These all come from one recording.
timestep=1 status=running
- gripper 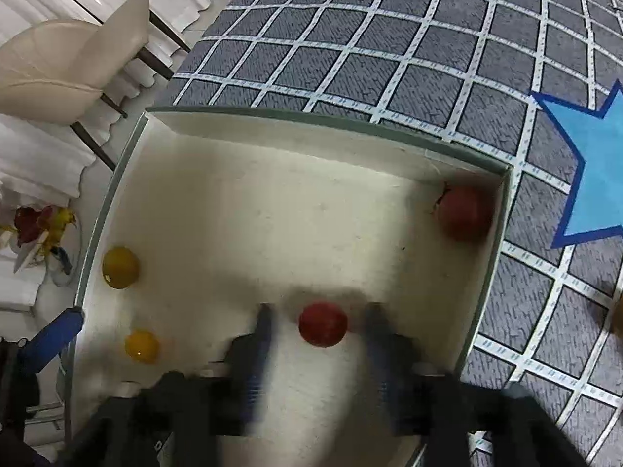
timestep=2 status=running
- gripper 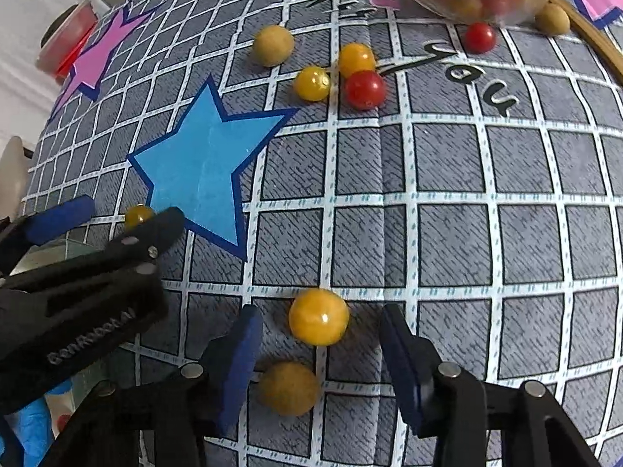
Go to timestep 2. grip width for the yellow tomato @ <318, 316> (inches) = 1.0
